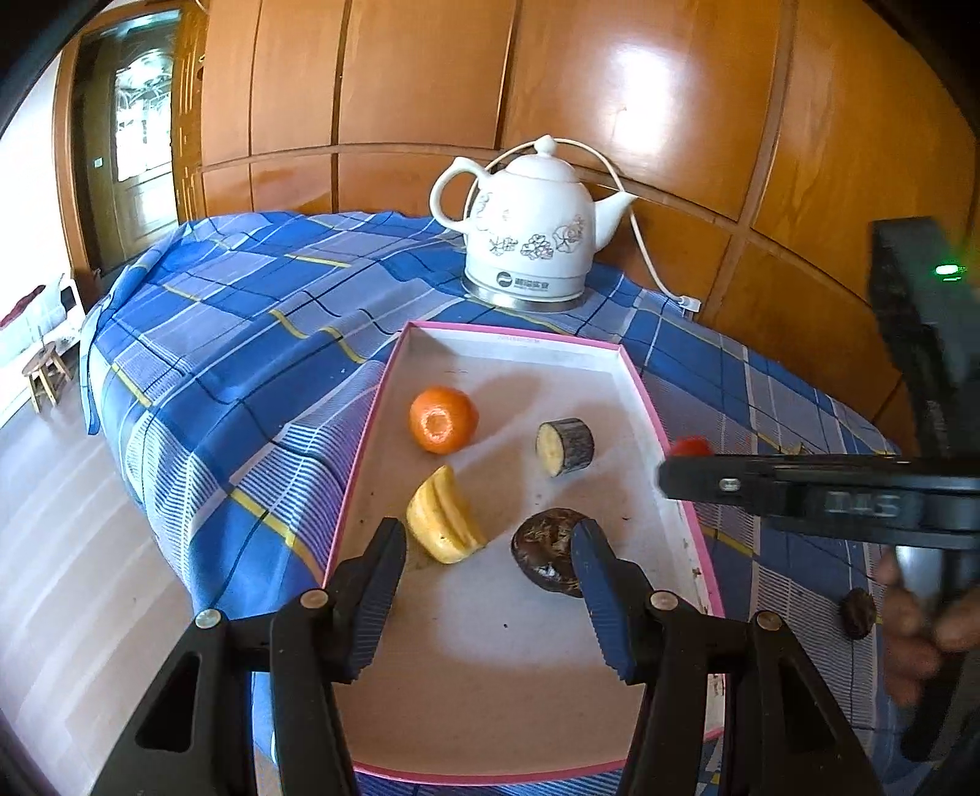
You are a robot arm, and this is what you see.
Prompt: To get the white kettle over to the dark-skinned slice, would it have to move closer to the camera or farther from the camera?
Response: Closer.

Prompt: In the image, is the white kettle up or down from the pink-rimmed white tray at <495, 653>?
Response: Up.

Prompt: vertically in the picture, does the white kettle go down or up to reach the brown round fruit at <546, 540>?
Response: Down.

Prompt: Can you confirm whether the dark-skinned slice is wider than 2 centimetres? (yes/no)
Response: Yes.

Prompt: Hey, how would you shift the dark-skinned slice at <565, 446> so it ends up where the brown round fruit at <546, 540> is? Use the camera's left/right, up/down and forward/back. Answer in centimetres.
Response: Left: 1.7 centimetres, then down: 4.3 centimetres, then back: 4.3 centimetres.

Prompt: The pink-rimmed white tray at <495, 653> is staying where it is; to get the white kettle there, must it go farther from the camera or closer to it?
Response: Closer.

